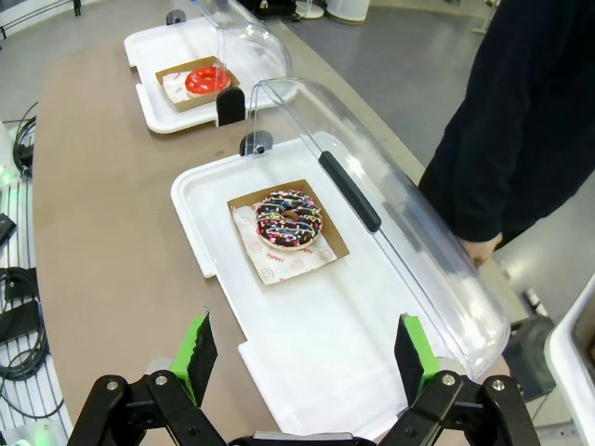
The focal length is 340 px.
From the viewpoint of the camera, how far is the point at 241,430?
0.351 m

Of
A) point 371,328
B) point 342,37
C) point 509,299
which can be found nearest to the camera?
point 371,328

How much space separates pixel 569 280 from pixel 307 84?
2.231m

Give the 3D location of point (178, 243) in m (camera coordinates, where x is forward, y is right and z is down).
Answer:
(0.468, -0.173, 0.020)

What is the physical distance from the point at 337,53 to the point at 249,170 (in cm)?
243.9

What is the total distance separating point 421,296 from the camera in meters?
0.269

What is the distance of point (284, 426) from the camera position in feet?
1.124

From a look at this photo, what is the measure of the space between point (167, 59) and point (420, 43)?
10.316 ft

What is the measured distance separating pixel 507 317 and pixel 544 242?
206.1cm

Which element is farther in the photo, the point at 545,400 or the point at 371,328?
the point at 545,400

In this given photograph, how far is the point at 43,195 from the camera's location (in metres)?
0.473

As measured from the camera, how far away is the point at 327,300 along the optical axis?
44.7 centimetres

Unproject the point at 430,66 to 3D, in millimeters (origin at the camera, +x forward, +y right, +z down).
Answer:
(2686, 1227, -1515)

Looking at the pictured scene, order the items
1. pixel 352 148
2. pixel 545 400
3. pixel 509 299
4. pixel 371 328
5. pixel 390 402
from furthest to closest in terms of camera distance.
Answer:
pixel 509 299
pixel 545 400
pixel 371 328
pixel 390 402
pixel 352 148

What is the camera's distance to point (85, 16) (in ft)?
8.000

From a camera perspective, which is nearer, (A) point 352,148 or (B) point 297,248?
(A) point 352,148

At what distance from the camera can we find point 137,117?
59.0 cm

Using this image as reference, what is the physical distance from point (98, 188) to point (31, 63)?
9.234ft

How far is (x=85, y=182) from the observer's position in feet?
1.632

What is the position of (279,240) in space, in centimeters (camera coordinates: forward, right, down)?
(45.4, -2.5, 1.3)

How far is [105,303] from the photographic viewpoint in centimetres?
40.5

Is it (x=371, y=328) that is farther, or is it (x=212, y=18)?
(x=212, y=18)

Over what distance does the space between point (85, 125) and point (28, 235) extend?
0.280 meters
